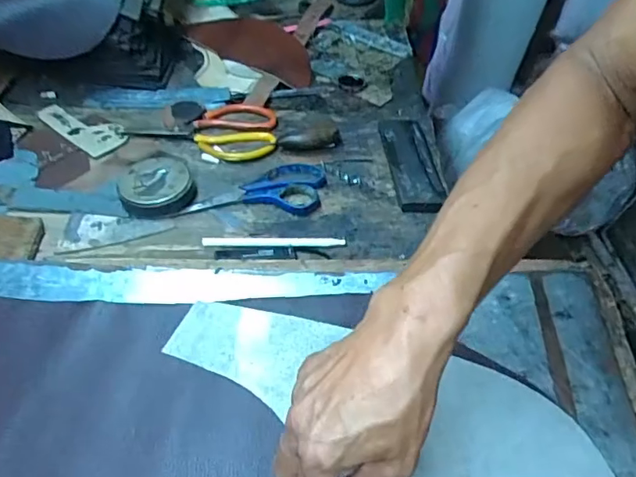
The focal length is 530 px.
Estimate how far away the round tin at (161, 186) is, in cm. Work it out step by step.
Opposite edges: (116, 186), (196, 186)
True size ≈ 8.6 cm
Size in the image = 196 − 116 = 80 px
Depth = focal length × true size / size in the image = 530 × 8.6 / 80 = 57.0 cm
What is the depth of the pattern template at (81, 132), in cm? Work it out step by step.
Opposite edges: (37, 112), (126, 142)
True size ≈ 11.7 cm
Size in the image = √((126 − 37)² + (142 − 112)²) = 94 px
Depth = focal length × true size / size in the image = 530 × 11.7 / 94 = 66.0 cm
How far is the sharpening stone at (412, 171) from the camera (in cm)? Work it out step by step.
Opposite edges: (401, 119), (427, 213)
True size ≈ 11.5 cm
Size in the image = √((427 − 401)² + (213 − 119)²) = 98 px
Depth = focal length × true size / size in the image = 530 × 11.5 / 98 = 62.2 cm
